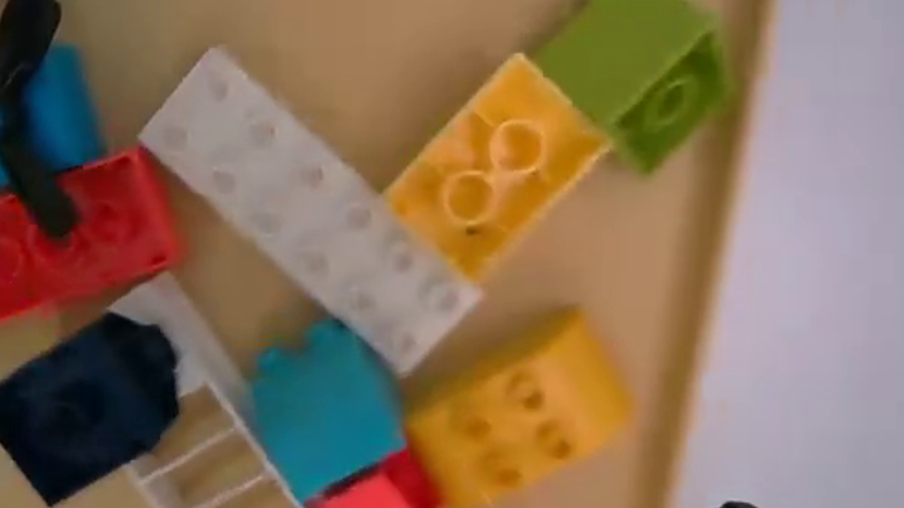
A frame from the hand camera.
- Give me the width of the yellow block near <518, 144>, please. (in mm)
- 32 mm
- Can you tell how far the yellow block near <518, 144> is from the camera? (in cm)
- 17.8 cm
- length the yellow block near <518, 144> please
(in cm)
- 4.9 cm
